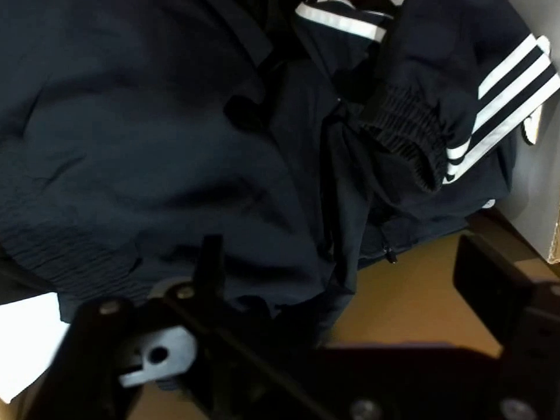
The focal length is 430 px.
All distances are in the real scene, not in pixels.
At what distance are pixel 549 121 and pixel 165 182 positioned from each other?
1.150 feet

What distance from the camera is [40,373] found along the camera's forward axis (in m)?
0.390

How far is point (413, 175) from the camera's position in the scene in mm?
372

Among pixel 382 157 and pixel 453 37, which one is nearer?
pixel 453 37

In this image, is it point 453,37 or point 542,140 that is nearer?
point 453,37

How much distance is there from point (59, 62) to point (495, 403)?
26.3cm

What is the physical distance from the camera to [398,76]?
1.098ft

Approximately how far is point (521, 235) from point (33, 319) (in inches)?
19.92

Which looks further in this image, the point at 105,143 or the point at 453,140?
the point at 453,140

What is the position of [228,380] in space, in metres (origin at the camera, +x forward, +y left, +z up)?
(0.094, 0.011, -0.038)

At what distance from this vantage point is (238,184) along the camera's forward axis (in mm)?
311

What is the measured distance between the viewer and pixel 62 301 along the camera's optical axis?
0.961 ft

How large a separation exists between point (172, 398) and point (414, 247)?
0.309 meters

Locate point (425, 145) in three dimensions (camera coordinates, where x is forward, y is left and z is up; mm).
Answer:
(346, -115, 51)

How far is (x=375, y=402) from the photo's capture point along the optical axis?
0.233ft

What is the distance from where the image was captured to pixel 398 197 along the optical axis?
16.04 inches

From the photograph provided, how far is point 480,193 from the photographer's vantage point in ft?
1.455
